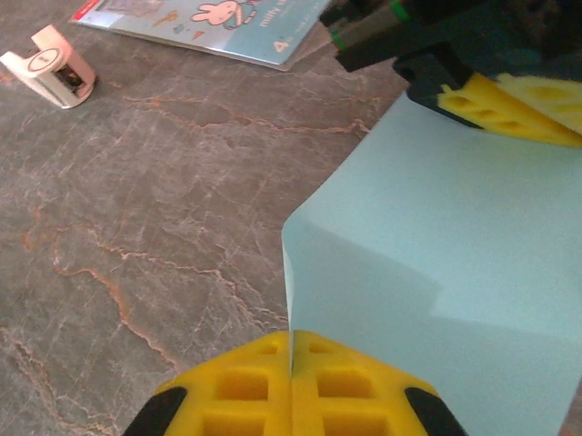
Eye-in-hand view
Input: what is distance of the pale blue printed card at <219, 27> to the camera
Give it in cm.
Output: The pale blue printed card at <219, 27> has a depth from the camera of 21.7 cm.
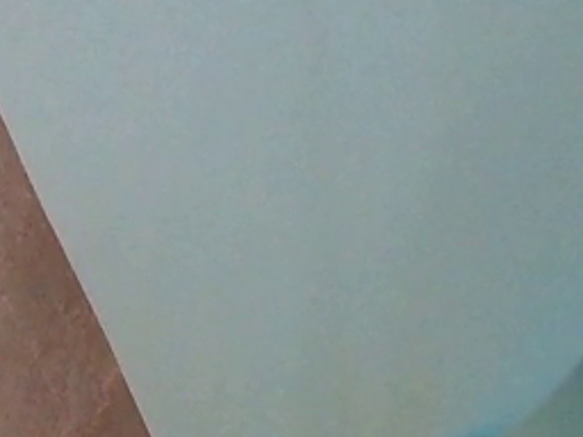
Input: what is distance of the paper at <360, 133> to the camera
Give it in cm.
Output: The paper at <360, 133> has a depth from the camera of 7.4 cm.
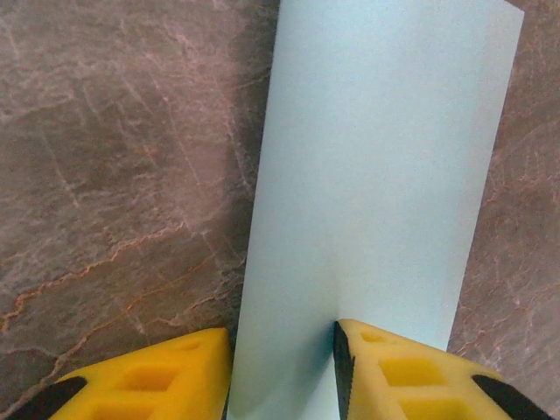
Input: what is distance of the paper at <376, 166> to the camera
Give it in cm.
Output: The paper at <376, 166> has a depth from the camera of 10.2 cm.
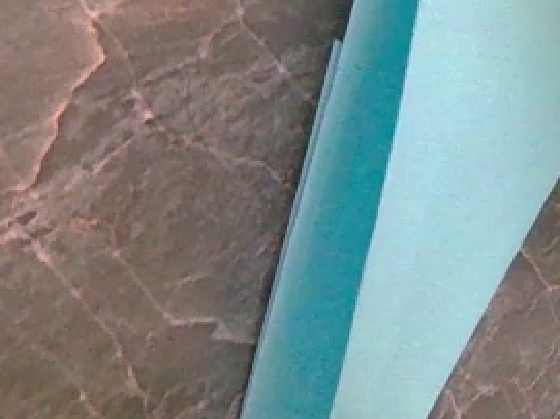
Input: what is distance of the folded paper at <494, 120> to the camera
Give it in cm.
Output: The folded paper at <494, 120> has a depth from the camera of 10.9 cm.
